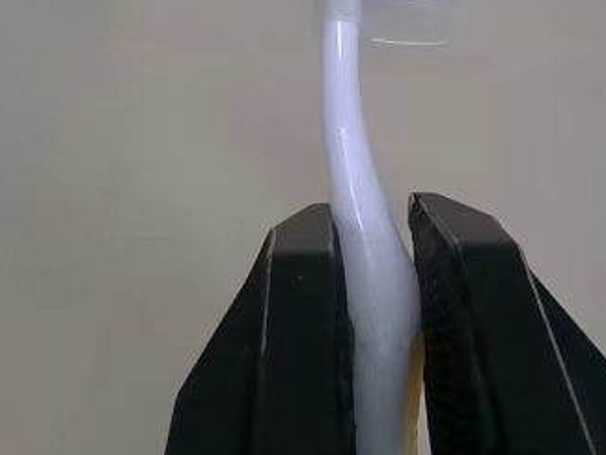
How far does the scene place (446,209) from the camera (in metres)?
0.083

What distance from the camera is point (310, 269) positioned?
71 mm

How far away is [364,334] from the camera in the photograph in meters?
0.081

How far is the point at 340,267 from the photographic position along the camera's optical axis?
0.243 feet

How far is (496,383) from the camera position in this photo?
6.2cm

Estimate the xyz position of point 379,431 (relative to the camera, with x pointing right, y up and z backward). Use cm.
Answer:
(0.8, -2.1, -7.8)

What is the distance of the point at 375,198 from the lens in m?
0.090

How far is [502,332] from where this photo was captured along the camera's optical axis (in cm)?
6.5

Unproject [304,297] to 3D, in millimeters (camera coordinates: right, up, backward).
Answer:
(0, -6, -69)

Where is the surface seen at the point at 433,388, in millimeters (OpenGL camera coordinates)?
(13, -16, -76)

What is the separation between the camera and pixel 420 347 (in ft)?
0.268

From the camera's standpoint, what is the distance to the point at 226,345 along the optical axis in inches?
2.66
